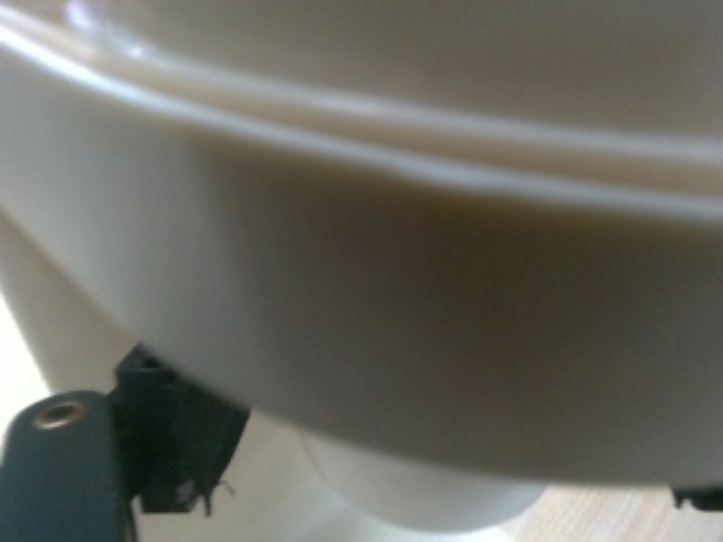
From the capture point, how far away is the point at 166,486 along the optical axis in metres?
0.071

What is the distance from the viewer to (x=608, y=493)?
8.24 inches

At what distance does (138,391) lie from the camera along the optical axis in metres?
0.068

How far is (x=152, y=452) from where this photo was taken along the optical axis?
0.230 ft

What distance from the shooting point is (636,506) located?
204 mm

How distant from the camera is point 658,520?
0.199 metres

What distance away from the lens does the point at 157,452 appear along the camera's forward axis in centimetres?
7.0
